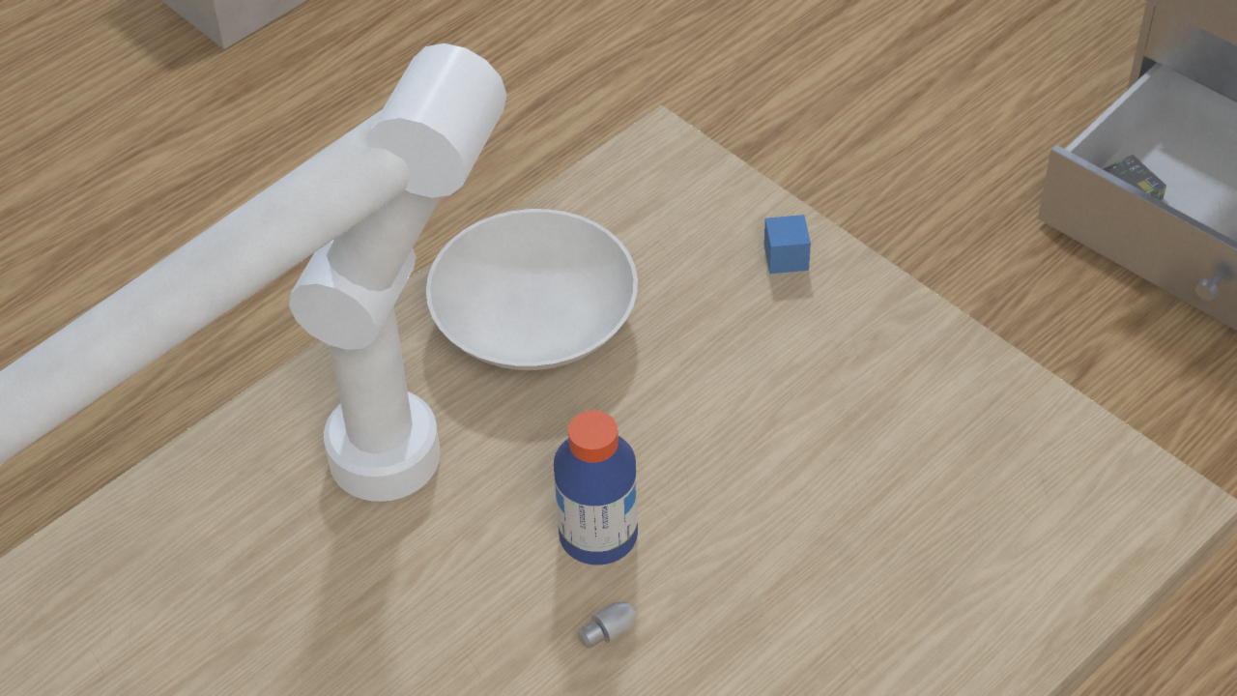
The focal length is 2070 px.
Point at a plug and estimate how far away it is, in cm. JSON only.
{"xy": [608, 624], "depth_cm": 126.4}
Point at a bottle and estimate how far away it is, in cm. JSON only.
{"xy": [595, 490], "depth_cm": 125.8}
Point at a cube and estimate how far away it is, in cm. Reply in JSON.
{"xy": [787, 244], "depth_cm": 145.4}
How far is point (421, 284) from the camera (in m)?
1.475
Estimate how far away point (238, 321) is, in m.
2.626
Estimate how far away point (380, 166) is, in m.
1.096
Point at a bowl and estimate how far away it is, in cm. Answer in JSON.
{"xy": [532, 288], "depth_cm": 146.5}
